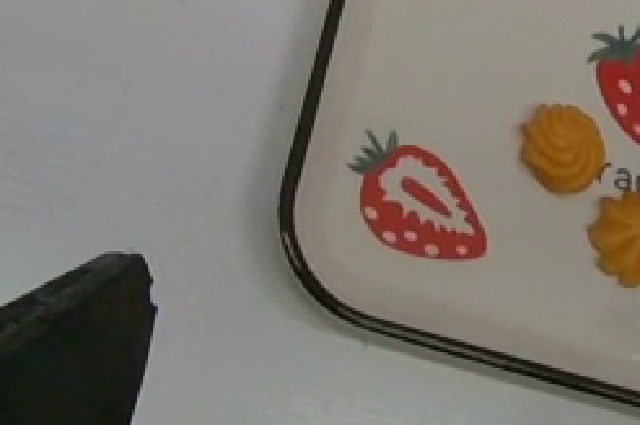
1. Is the arm more likely to bump nearby things while moving the white strawberry-printed tray at <581, 86> than while moving the printed strawberry at <415, 203>?
yes
2. Comparing the white strawberry-printed tray at <581, 86> with the printed strawberry at <415, 203>, is it an error to call the white strawberry-printed tray at <581, 86> the larger one?
no
3. In a list sorted by increasing x-coordinate, would an object exactly at the image centre come before or after the white strawberry-printed tray at <581, 86>?
before
